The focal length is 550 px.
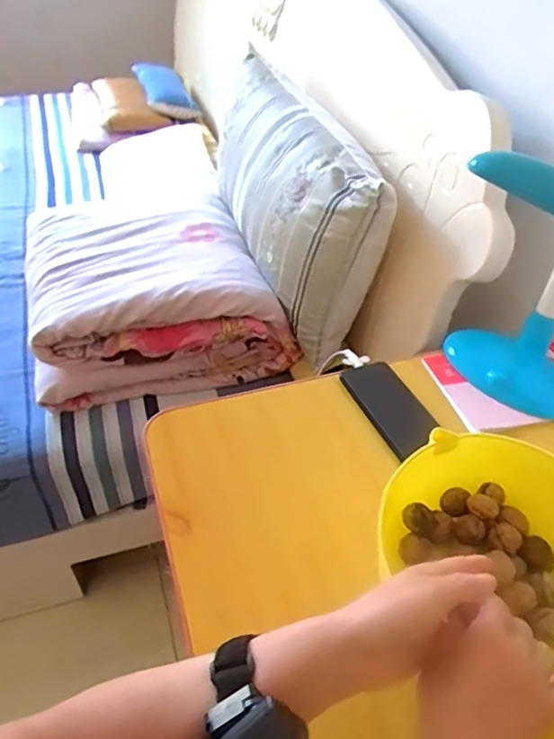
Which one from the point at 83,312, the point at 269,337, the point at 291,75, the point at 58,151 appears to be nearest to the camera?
the point at 83,312

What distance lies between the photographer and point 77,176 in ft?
4.81

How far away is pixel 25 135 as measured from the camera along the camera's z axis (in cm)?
166.7

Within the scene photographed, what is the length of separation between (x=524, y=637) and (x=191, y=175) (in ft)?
4.82

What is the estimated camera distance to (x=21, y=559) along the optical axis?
3.463ft

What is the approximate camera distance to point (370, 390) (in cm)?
75.8

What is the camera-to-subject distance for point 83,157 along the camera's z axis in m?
1.64

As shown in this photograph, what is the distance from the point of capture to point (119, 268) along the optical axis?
952 mm

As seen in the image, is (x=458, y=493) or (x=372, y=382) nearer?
(x=458, y=493)

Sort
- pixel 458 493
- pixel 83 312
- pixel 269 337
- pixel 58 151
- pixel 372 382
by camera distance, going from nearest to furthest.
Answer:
1. pixel 458 493
2. pixel 372 382
3. pixel 83 312
4. pixel 269 337
5. pixel 58 151

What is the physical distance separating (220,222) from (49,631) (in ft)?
3.15

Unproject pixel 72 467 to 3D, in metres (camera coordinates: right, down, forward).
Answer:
(-0.358, 0.171, 0.967)

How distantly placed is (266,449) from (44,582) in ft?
2.19

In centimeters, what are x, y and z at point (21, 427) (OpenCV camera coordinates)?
(-44.5, 10.1, 96.2)

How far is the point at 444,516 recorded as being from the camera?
55.9cm

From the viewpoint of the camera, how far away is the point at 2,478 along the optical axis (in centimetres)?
92.9

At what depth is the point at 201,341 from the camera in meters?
0.94

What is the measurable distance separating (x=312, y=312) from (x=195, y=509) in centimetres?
37.1

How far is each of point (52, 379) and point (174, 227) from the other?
0.36 m

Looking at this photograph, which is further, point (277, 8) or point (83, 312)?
point (277, 8)

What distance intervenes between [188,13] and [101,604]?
2130mm

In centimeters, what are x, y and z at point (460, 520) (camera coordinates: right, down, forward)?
(17.8, 14.7, 53.8)

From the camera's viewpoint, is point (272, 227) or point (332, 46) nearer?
point (272, 227)
